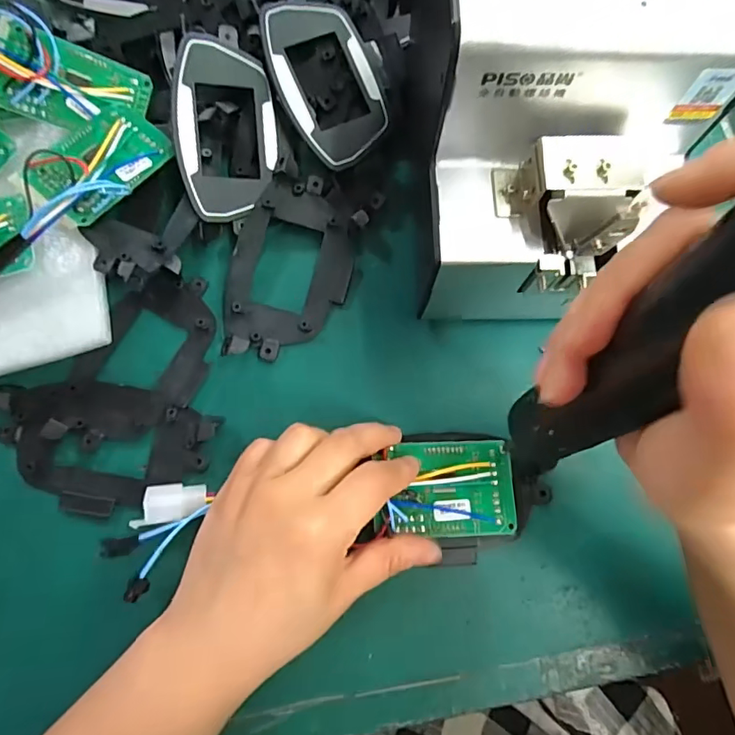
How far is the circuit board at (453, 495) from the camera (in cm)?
27.5
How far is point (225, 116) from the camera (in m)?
0.30
